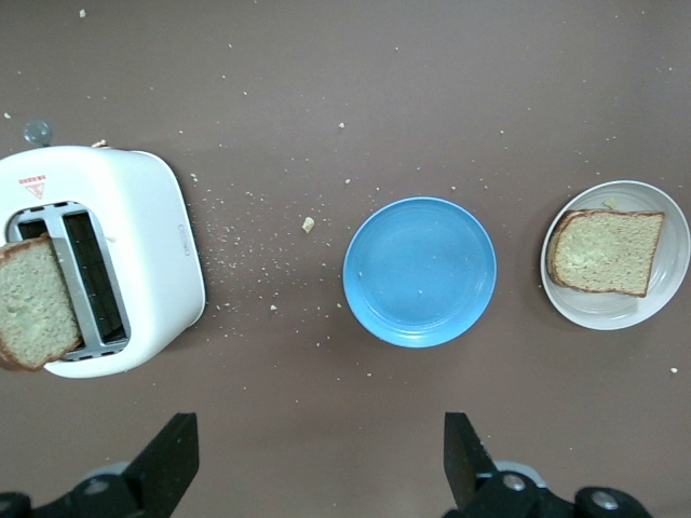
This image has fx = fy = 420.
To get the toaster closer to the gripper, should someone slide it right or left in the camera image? right
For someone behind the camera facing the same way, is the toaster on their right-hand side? no
